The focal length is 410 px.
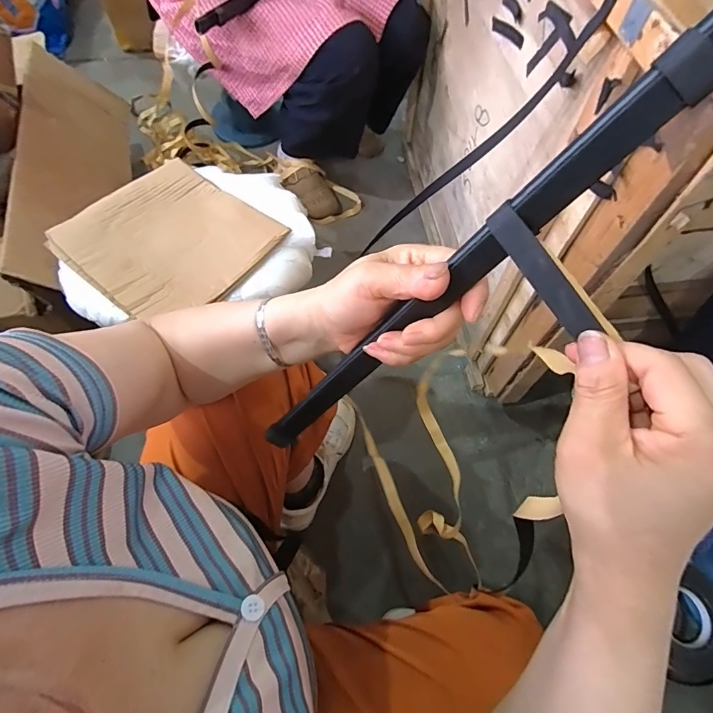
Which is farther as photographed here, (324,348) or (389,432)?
(389,432)

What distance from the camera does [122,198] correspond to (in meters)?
0.659

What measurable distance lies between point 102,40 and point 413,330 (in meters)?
1.910

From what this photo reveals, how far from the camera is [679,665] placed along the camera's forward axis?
24.80 inches

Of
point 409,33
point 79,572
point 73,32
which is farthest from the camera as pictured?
point 73,32

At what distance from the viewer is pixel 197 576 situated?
26.4cm

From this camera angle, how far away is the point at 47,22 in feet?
4.526

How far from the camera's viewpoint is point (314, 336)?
299 mm

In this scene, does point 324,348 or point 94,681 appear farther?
point 324,348

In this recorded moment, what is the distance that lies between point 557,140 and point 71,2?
2156 mm

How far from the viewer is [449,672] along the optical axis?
303mm

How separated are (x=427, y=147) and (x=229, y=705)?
1.085 metres

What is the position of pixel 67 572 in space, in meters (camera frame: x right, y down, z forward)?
(-0.139, 0.104, 0.198)

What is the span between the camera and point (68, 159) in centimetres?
86.8

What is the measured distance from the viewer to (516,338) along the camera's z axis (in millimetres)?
671

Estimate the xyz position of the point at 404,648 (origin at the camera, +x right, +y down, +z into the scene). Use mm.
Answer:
(41, 248, 348)

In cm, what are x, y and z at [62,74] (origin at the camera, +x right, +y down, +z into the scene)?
(-68.1, -65.3, 95.2)

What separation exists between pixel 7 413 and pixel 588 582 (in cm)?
27.6

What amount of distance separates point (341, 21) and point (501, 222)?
2.358ft

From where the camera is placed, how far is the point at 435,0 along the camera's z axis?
852 millimetres

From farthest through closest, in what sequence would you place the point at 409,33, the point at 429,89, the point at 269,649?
the point at 429,89, the point at 409,33, the point at 269,649

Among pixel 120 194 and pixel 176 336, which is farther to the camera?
pixel 120 194

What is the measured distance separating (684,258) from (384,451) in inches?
23.30
